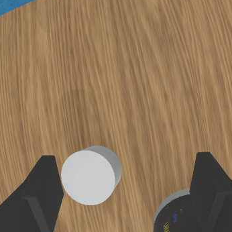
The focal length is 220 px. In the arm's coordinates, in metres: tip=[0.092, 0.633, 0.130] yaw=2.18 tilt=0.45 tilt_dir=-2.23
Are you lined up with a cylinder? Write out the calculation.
Cylinder: pixel (91, 174)
Going straight down, the gripper lands at: (138, 153)
Gap right in the picture ≈ -0.032 m
Gap up in the picture ≈ -0.012 m
Picture right, in the arm's axes = (cos(yaw), sin(yaw)) = (cos(2.18), sin(2.18)) = (-0.572, 0.820)
Picture up, in the arm's axes = (-sin(yaw), cos(yaw)) = (-0.820, -0.572)
Move = gap right × picture right + gap up × picture up = -0.032 × (-0.572, 0.820) + (-0.012) × (-0.820, -0.572) = (0.028, -0.019) m
Goal = tip + move = (0.092, 0.633) + (0.028, -0.019) = (0.120, 0.614) m
Length of the move = √(0.028² + (-0.019)²) = 0.034 m
Lined up (within 0.02 m)? 0.034 ≥ 0.02, so no
